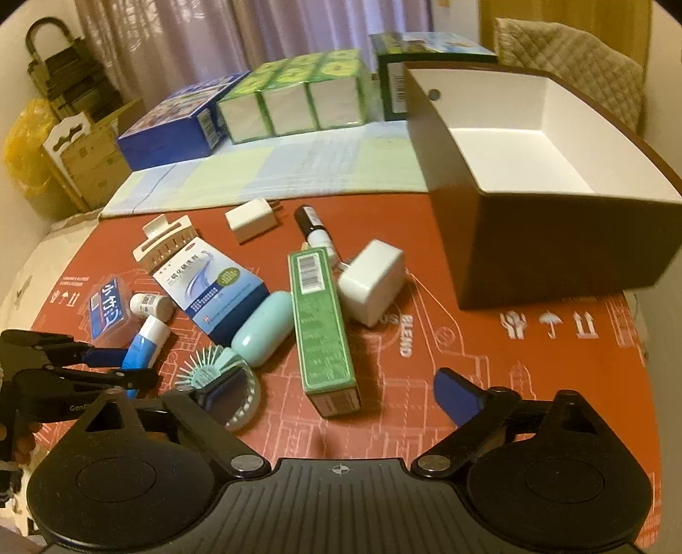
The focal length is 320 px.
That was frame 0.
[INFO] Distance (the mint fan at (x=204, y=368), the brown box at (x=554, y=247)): 266 mm
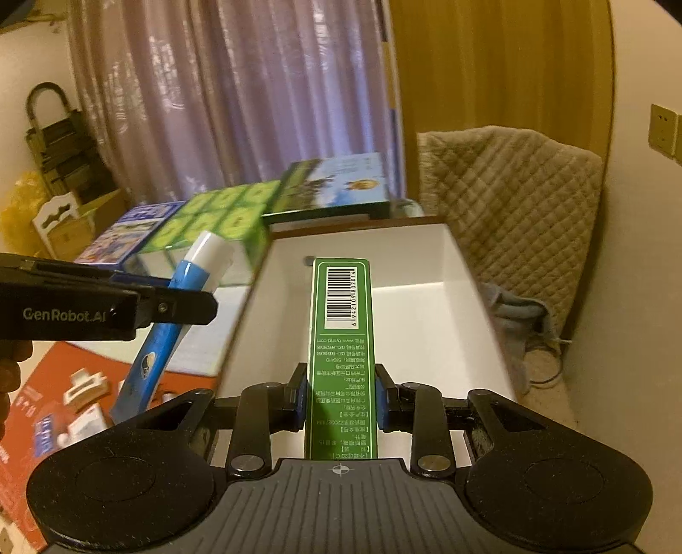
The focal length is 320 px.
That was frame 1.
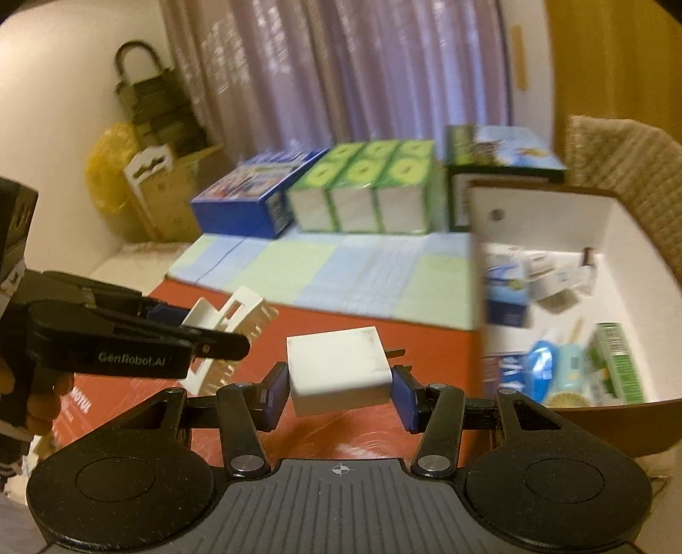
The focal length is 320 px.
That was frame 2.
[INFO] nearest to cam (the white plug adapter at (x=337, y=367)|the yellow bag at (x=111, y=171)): The white plug adapter
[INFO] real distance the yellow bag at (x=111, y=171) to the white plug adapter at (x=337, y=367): 1701 mm
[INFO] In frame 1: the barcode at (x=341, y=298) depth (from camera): 139 mm
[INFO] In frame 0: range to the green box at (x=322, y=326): 198 mm
